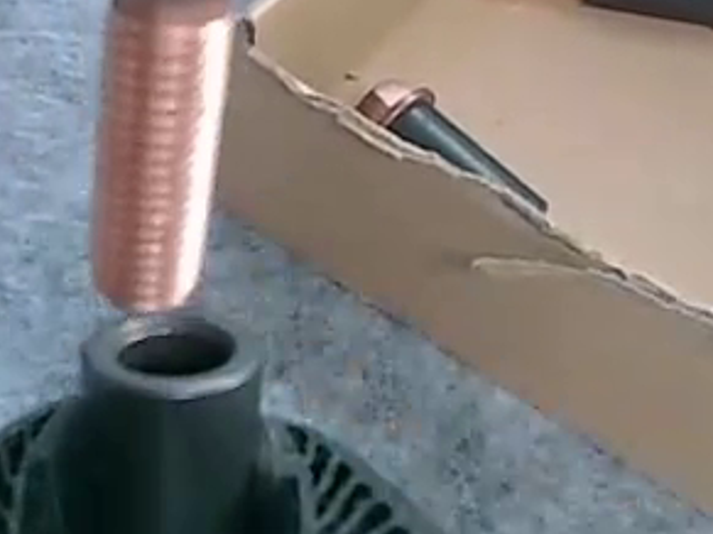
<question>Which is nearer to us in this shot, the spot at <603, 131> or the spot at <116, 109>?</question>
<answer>spot at <116, 109></answer>
